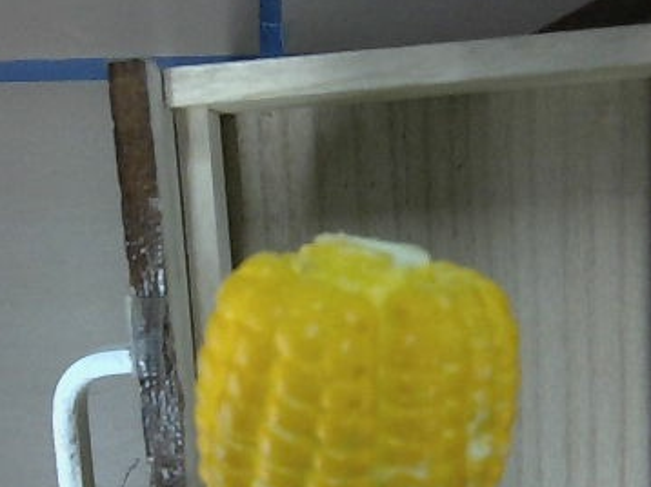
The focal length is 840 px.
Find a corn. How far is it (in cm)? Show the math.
Position in the image: (359, 360)
Edge pixels: (200, 470), (502, 470)
Span in the image = 502 − 200 = 302 px
Actual span ≈ 4.7 cm
Distance = focal length × actual span ÷ span in the image = 840 × 4.7 ÷ 302 = 13.1 cm
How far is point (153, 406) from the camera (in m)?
0.209
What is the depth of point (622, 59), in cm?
21.3
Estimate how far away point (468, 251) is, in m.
0.269
